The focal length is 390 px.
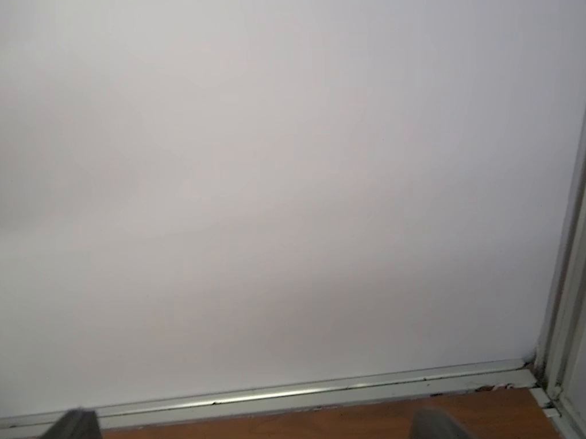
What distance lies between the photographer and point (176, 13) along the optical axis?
352 millimetres

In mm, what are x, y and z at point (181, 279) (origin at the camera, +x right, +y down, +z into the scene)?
(-149, 74, 497)

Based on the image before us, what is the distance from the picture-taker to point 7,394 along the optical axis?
0.569 meters

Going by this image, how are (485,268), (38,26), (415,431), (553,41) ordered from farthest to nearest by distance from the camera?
(485,268) > (553,41) > (38,26) > (415,431)

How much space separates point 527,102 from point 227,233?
0.343 m

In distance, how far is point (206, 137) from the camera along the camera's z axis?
1.353 ft

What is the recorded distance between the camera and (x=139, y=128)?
0.400 m

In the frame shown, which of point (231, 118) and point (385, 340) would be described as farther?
point (385, 340)

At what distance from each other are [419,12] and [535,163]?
205 mm

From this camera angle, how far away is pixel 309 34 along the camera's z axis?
0.376 metres

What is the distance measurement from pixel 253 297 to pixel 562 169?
1.233ft

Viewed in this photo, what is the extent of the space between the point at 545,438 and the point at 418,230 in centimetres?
29.7

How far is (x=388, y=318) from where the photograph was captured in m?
0.549

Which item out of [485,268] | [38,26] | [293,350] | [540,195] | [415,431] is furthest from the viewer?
[293,350]

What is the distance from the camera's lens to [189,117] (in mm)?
400

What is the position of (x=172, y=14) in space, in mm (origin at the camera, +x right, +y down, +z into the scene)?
(-116, -183, 352)

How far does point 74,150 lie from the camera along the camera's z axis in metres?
0.403

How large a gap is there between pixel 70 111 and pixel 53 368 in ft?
1.269

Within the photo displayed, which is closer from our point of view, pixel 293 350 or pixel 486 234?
pixel 486 234

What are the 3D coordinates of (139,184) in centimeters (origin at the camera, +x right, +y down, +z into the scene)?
(-18.0, -3.9, 43.1)

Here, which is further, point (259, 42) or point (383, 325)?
point (383, 325)

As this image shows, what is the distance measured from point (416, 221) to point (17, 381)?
2.067ft

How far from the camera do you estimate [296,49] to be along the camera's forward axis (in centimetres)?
38.1
